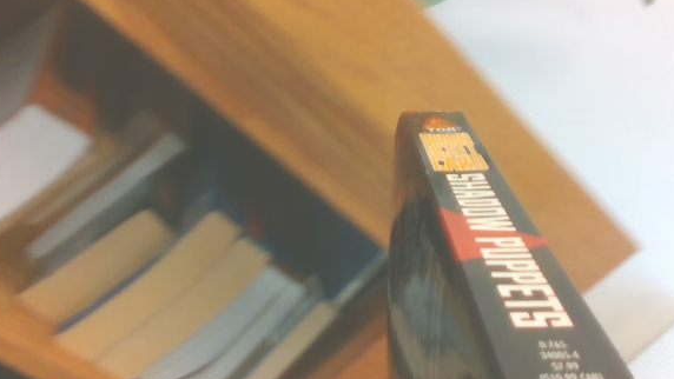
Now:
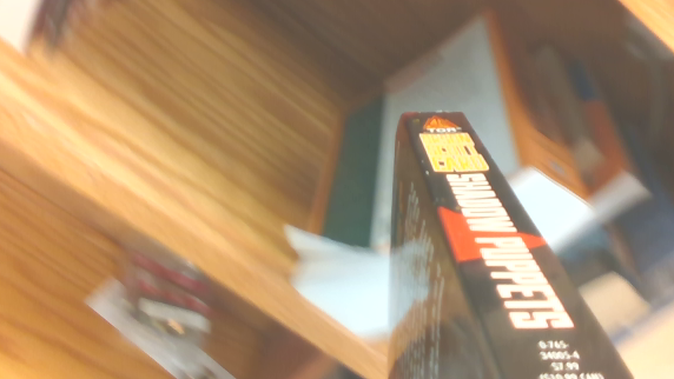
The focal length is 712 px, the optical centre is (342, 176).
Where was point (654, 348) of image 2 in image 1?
[180, 268]
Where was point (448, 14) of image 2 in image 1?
out of view
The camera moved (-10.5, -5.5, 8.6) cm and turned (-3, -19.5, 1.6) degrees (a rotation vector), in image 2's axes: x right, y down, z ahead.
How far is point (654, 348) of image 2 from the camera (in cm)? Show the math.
Match in image 1: (180, 268)
Lens distortion: small
Without the rotation = (180, 268) rotated by (3, 19.5, -1.6) degrees = (428, 230)
Parallax in x = 428 - 654 = -226 px
Pixels from centre = 428 - 342 = 86 px
Depth = (focal length * move right - pixels from centre * move ahead) / parallax = (712 * (-10.5) - 86 * 8.6) / (-226) = (-7476 - 739.6) / (-226) = -8215.6 / (-226) = 36.4 cm
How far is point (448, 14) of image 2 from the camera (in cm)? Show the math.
Match in image 1: out of view, so can't triangulate
Estimated depth: about 50.5 cm
